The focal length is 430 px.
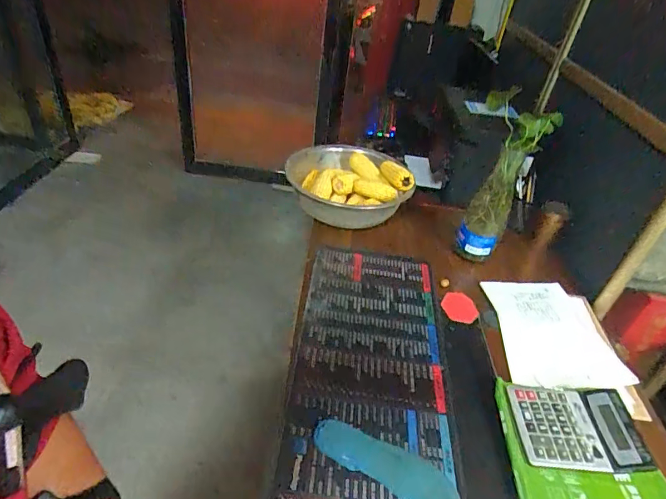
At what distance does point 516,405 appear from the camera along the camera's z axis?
2.432 feet

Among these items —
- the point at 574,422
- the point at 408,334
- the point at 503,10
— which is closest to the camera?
the point at 574,422

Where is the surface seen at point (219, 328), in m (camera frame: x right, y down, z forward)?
(-0.527, 0.365, 1.981)

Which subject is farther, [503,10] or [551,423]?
[503,10]

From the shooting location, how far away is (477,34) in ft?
5.926

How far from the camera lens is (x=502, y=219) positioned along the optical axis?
1.019 m

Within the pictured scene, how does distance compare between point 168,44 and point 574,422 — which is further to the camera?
point 168,44

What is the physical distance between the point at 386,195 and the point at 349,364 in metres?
0.495

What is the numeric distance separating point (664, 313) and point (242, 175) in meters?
1.986

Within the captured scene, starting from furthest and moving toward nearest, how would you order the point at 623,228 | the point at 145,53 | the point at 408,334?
the point at 145,53 → the point at 623,228 → the point at 408,334

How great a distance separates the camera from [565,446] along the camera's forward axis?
2.250ft

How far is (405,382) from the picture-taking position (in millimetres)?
791

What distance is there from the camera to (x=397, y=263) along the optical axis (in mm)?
1046

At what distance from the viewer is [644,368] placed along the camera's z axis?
1.112 metres

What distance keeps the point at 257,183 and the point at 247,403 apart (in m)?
1.208

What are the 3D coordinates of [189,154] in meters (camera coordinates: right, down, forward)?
(-0.840, -0.554, 2.489)

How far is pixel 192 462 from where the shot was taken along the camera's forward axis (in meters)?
1.401

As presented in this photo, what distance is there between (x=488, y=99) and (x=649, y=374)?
0.816 meters

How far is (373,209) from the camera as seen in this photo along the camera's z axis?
41.33 inches

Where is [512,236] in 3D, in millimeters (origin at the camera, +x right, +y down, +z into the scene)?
(514, -36, 1237)

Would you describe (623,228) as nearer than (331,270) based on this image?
No

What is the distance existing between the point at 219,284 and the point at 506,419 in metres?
1.501

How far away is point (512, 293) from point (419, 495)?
550mm
